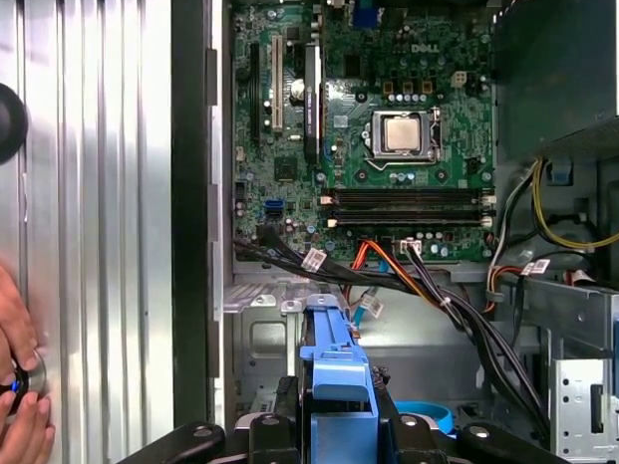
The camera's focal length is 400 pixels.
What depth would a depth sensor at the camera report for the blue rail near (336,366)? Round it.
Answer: 12cm
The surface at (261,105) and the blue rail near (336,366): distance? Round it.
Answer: 30cm
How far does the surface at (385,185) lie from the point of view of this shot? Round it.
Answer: 37cm
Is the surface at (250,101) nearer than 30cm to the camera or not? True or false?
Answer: false
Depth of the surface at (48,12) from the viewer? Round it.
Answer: 39cm
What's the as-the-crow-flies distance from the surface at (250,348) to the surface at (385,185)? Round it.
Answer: 20cm
